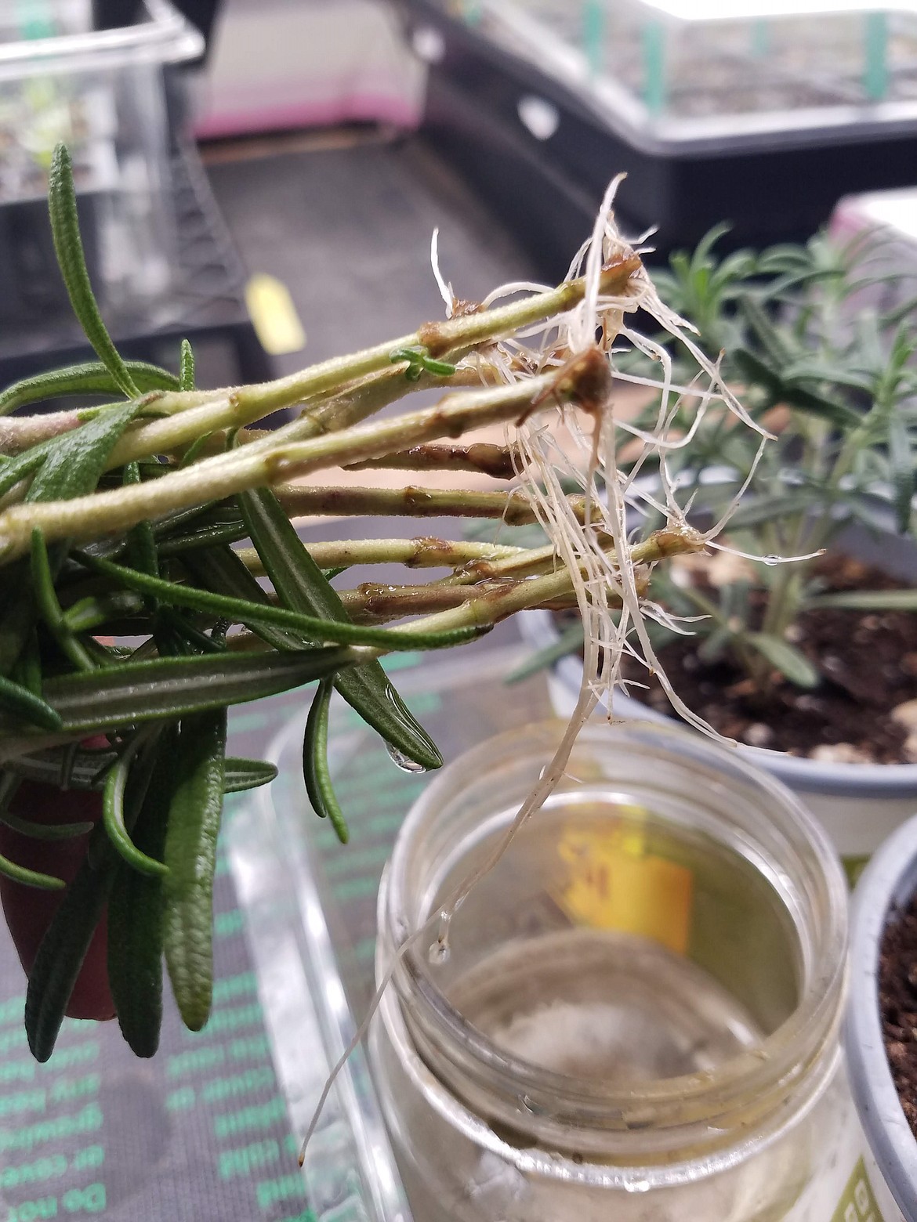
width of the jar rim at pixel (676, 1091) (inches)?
2.2
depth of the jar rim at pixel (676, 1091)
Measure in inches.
6.3
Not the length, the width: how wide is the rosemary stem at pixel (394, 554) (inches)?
0.1
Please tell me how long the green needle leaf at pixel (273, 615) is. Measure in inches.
1.5
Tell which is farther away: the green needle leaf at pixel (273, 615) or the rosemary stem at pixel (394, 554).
rosemary stem
